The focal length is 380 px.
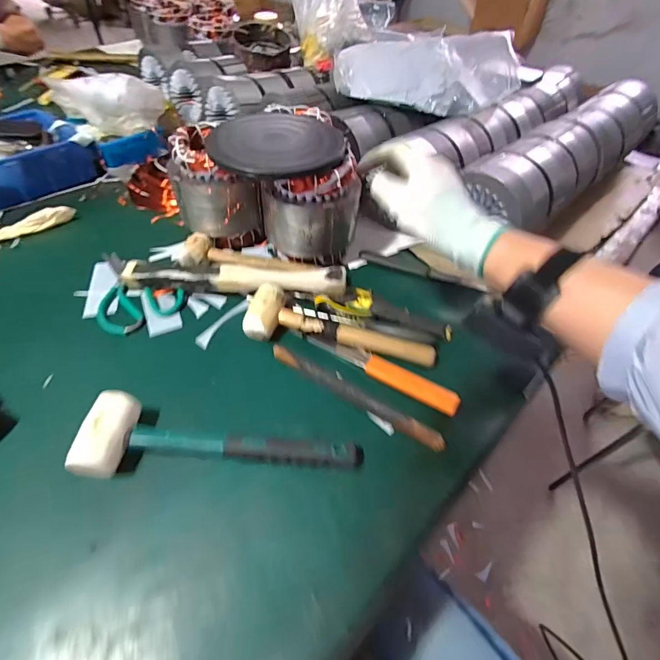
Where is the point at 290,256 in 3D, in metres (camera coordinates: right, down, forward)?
(-0.066, -0.123, 0.633)

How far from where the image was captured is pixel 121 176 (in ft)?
2.58

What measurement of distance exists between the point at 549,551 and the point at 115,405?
1.19 meters

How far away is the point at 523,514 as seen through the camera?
3.647 ft

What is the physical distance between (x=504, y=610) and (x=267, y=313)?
1.01 metres

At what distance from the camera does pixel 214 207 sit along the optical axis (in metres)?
0.61

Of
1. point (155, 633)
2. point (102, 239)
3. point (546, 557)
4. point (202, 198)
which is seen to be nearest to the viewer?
point (155, 633)

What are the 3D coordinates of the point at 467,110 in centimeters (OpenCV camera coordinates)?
(28.2, -45.1, 77.9)

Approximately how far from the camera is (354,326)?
0.52m

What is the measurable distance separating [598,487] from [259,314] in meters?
1.05

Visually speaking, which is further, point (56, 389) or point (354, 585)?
point (56, 389)

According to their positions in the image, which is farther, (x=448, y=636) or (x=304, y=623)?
(x=448, y=636)

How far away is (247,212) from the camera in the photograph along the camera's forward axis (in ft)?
2.04

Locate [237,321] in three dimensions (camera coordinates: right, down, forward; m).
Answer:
(-0.132, -0.012, 0.544)

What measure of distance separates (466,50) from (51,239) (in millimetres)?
905

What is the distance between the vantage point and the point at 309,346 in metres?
0.52

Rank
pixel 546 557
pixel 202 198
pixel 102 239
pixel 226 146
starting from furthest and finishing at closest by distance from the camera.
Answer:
pixel 546 557, pixel 102 239, pixel 202 198, pixel 226 146

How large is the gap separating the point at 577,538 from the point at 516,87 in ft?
3.70

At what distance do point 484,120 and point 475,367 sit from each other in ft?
1.86

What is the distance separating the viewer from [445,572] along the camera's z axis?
99.3 centimetres

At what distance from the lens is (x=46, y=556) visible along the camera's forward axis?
354mm

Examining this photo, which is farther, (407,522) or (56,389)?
(56,389)

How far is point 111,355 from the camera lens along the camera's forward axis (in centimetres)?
50.4
